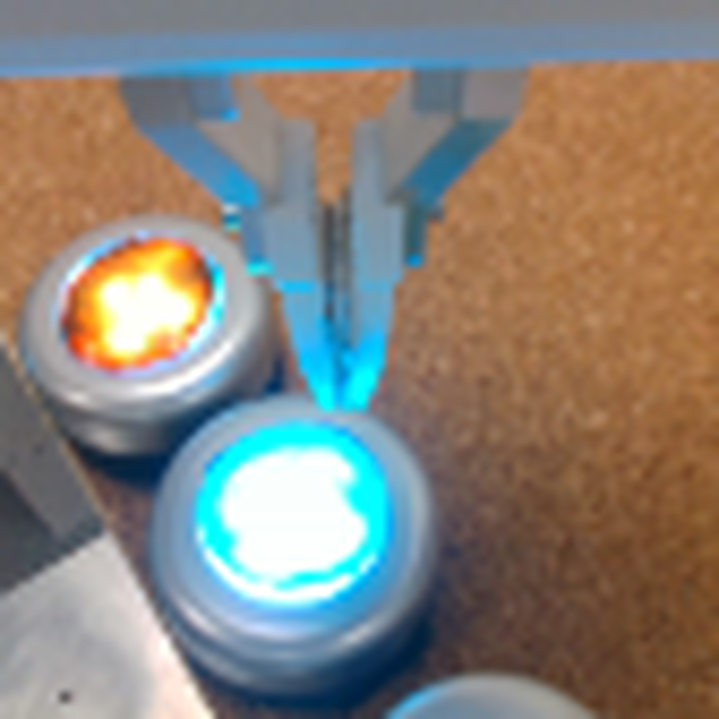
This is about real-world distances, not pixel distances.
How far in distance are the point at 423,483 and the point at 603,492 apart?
6.3cm

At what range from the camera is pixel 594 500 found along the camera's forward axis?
0.25 metres

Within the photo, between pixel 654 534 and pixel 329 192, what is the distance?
0.16 m

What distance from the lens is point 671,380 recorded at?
271 mm

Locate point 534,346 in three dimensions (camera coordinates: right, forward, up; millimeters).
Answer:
(52, 279, 4)

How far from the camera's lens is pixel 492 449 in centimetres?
26.1

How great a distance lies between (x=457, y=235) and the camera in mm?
306

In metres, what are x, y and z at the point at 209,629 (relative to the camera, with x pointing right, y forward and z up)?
(-0.034, 0.197, -0.059)

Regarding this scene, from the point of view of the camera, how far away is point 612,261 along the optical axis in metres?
0.30

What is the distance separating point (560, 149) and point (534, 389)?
10.3cm

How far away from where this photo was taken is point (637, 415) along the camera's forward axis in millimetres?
265

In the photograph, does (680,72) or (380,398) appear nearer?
(380,398)

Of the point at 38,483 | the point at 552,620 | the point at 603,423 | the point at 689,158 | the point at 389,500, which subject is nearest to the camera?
the point at 389,500

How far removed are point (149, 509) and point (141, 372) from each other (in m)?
0.04

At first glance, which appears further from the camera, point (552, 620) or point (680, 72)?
point (680, 72)

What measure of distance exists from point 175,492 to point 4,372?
999 mm

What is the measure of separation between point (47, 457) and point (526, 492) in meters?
1.13

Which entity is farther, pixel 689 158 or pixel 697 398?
pixel 689 158

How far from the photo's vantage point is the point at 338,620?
197 mm

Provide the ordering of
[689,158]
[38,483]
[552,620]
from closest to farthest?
[552,620]
[689,158]
[38,483]

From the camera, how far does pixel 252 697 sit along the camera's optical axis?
22.3 cm

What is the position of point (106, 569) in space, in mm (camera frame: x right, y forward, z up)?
(-210, 729, -168)

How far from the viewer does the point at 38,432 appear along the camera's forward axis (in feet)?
4.01
